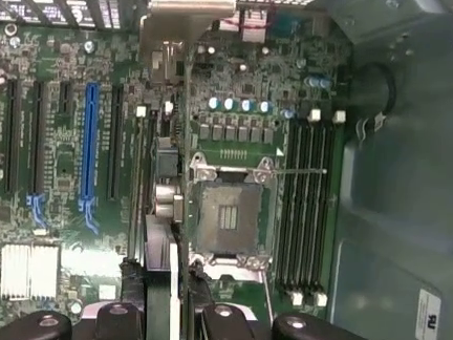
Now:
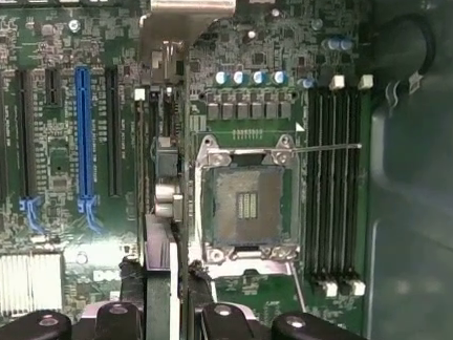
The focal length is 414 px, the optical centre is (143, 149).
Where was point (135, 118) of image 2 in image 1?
[135, 131]
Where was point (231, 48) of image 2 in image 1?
[224, 78]
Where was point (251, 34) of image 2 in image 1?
[242, 67]
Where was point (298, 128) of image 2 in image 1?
[278, 153]
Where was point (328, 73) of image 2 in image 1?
[308, 107]
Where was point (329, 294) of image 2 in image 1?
[295, 303]
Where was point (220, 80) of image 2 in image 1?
[213, 105]
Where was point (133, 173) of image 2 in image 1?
[129, 180]
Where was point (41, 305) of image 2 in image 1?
[37, 292]
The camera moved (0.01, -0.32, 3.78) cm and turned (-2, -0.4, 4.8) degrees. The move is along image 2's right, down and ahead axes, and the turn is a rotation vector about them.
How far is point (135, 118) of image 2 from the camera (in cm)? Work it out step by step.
Match in image 1: (135, 131)
Lens distortion: small
Corrected for the turn = (135, 131) rotated by (2, 0.4, -4.8) degrees = (136, 117)
Disparity in x = 136 - 135 = 1 px, too small to triangulate
Depth by eye ≈ 29.1 cm
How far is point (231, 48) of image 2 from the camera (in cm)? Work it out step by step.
Match in image 1: (224, 78)
Lens distortion: small
Corrected for the turn = (224, 78) rotated by (2, 0.4, -4.8) degrees = (221, 56)
Disparity in x = 221 - 231 = -10 px
Pixels from centre = 221 - 143 = 78 px
Depth = (focal length · move right - pixels from centre · move ahead) / disparity = (414 · 0.01 - 78 · 3.78) / (-10) = (4.14 - 294.84) / (-10) = -290.7 / (-10) = 29.1 cm
